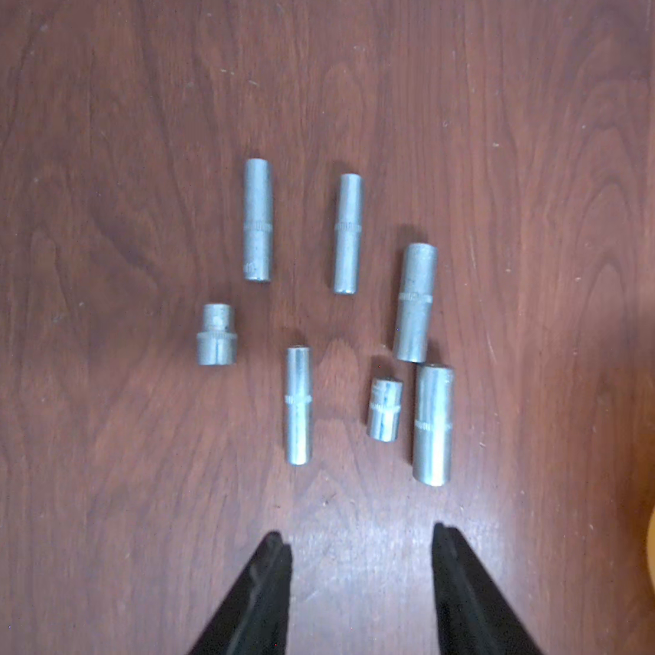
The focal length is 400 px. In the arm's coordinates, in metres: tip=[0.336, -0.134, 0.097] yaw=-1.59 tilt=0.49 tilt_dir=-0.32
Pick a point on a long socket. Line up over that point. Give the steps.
Long socket: at (297, 425)
Spot straight below the gripper: (338, 428)
Offset right in the image ≈ -0.019 m
Offset up in the image ≈ 0.005 m
Image right, in the arm's axes = (cos(yaw), sin(yaw)) = (cos(-1.59), sin(-1.59)) = (-0.019, -1.000)
Image up, in the arm's axes = (-sin(yaw), cos(yaw)) = (1.000, -0.019)
Move = offset right · image right + offset up · image up = -0.019 · (-0.019, -1.000) + 0.005 · (1.000, -0.019) = (0.005, 0.019) m
New position = tip + move = (0.336, -0.134) + (0.005, 0.019) = (0.341, -0.115) m
Distance to move = √(0.005² + 0.019²) = 0.01965 m
Already lined up (within 0.02 m)? 0.01965 < 0.02, so yes
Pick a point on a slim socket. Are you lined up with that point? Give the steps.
Slim socket: at (415, 297)
Spot straight below the gripper: (338, 428)
Offset right in the image ≈ 0.032 m
Offset up in the image ≈ 0.056 m
Image right, in the arm's axes = (cos(yaw), sin(yaw)) = (cos(-1.59), sin(-1.59)) = (-0.019, -1.000)
Image up, in the arm's axes = (-sin(yaw), cos(yaw)) = (1.000, -0.019)
Move = offset right · image right + offset up · image up = 0.032 · (-0.019, -1.000) + 0.056 · (1.000, -0.019) = (0.055, -0.033) m
New position = tip + move = (0.336, -0.134) + (0.055, -0.033) = (0.391, -0.167) m
Distance to move = √(0.055² + (-0.033)²) = 0.064 m
Lined up (within 0.02 m)? 0.064 ≥ 0.02, so no
